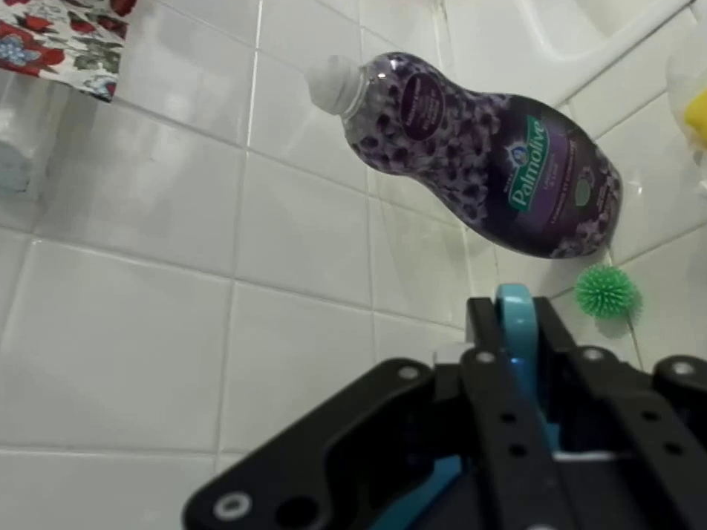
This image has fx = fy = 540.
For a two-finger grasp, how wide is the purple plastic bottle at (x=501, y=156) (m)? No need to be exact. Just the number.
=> 0.07
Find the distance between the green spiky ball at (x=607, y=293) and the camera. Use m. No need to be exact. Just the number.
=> 0.37
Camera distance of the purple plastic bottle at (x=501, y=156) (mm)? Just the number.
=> 339
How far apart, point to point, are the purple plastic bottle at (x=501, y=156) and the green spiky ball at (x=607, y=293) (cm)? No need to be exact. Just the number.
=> 12
